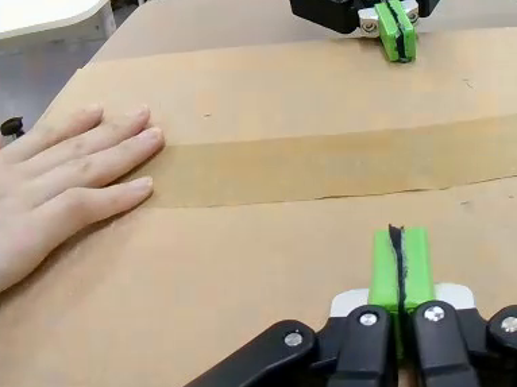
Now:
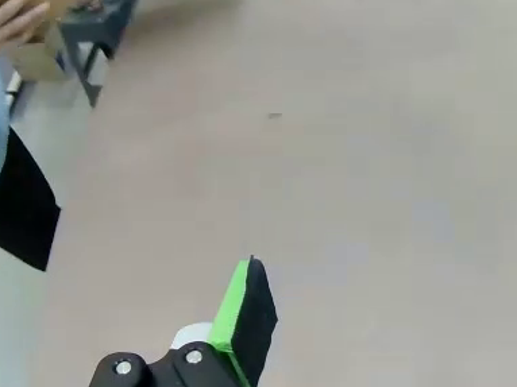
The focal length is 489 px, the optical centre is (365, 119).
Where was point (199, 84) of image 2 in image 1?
hidden
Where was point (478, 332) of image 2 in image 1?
out of view
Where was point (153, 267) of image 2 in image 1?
out of view
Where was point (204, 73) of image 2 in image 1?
hidden
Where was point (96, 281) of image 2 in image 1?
out of view
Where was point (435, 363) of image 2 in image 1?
out of view
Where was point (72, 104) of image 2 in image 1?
hidden
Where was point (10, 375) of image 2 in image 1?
out of view
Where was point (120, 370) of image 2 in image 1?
on the gripper
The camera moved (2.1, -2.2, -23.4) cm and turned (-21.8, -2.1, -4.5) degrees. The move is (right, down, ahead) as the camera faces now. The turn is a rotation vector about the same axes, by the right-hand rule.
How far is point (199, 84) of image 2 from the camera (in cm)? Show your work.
Same point in image 1: hidden, so can't triangulate
Estimated depth ≈ 57.7 cm
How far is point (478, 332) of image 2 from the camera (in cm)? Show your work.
Same point in image 1: out of view, so can't triangulate
Estimated depth ≈ 41.0 cm
